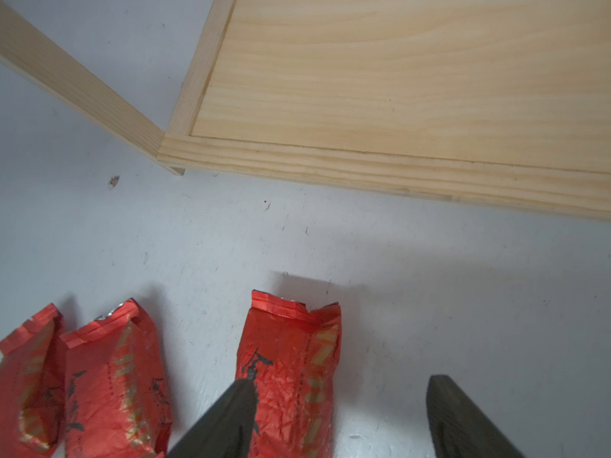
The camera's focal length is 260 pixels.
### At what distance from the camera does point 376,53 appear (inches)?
6.8 in.

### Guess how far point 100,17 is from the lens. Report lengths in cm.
27.9 cm.

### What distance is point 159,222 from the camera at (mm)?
200 mm.

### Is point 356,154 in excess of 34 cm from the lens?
No.

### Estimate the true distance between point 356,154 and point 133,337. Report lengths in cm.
17.1 cm.

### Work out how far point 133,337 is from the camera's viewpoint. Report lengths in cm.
16.1 cm.

